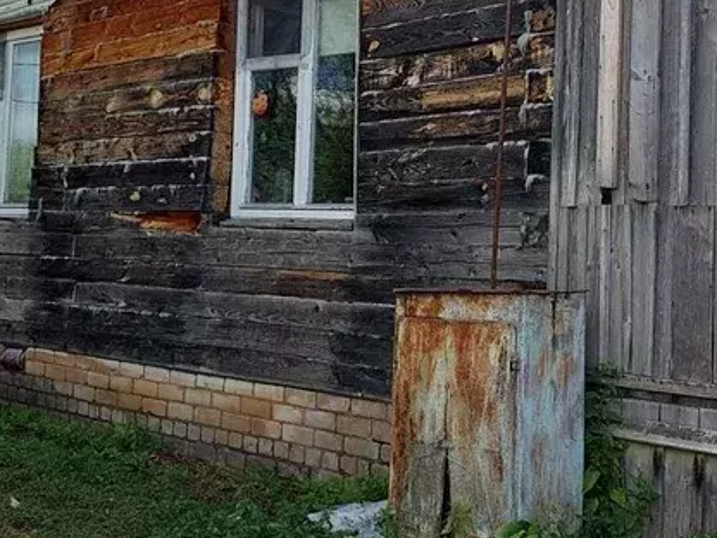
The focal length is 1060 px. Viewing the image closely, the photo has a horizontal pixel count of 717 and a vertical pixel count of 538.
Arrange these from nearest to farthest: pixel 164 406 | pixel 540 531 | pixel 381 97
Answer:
1. pixel 540 531
2. pixel 381 97
3. pixel 164 406

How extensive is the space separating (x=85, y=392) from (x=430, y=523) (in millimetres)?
4232

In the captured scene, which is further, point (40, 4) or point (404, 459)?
point (40, 4)

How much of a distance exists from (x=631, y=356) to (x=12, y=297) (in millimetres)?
5895

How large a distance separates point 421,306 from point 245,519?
1.61 m

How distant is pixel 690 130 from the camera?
4.77 m

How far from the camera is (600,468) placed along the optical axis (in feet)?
16.5

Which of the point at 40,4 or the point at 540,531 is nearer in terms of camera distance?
the point at 540,531

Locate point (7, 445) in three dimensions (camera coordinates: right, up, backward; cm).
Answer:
(-246, -123, -767)

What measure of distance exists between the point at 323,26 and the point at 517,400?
3.17m

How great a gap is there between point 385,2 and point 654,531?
10.9 feet

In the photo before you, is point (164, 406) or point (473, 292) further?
point (164, 406)

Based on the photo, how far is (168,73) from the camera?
7.70 m

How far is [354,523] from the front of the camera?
5.48m

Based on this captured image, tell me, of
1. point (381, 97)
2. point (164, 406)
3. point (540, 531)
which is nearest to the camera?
point (540, 531)

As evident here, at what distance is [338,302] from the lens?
6510mm

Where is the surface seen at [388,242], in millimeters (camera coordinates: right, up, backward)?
(182, 163, -6214)

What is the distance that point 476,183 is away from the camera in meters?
5.73

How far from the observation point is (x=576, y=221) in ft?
17.1

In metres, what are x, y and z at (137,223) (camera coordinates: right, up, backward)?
(-1.64, 0.35, -7.98)

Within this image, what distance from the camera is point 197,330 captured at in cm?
748

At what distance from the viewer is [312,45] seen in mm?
6856

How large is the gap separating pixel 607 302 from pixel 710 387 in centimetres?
65
